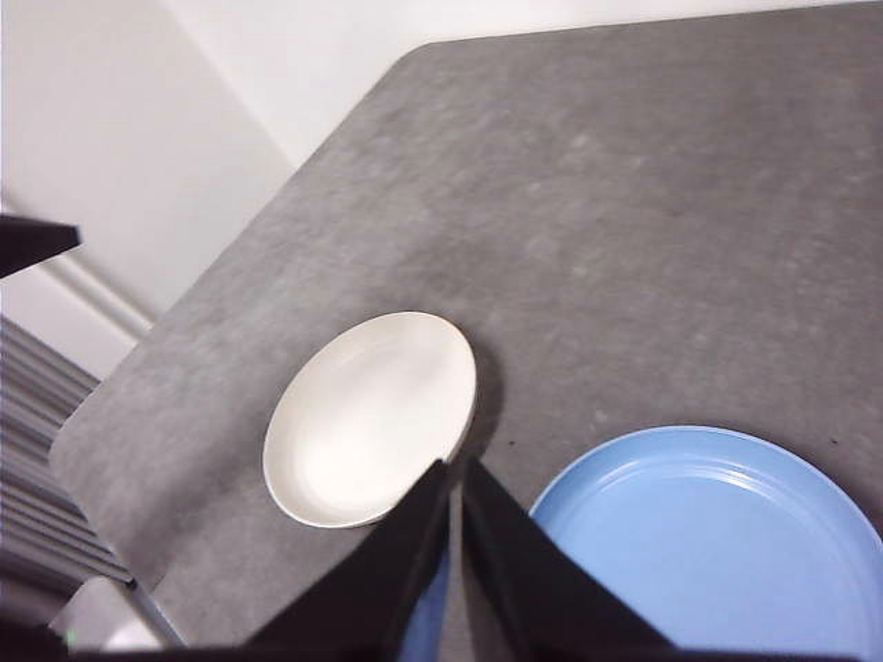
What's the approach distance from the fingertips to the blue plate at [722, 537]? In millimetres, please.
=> Approximately 184 mm.
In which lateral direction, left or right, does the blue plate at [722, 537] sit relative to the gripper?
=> Right.
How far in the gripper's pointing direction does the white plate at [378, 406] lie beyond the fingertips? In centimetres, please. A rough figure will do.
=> Approximately 37 cm.
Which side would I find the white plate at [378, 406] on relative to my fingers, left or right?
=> Left.
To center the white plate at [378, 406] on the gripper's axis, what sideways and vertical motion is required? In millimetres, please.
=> 64 mm to the left and 184 mm down.
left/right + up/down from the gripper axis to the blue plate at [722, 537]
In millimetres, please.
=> 153 mm to the right and 167 mm down.
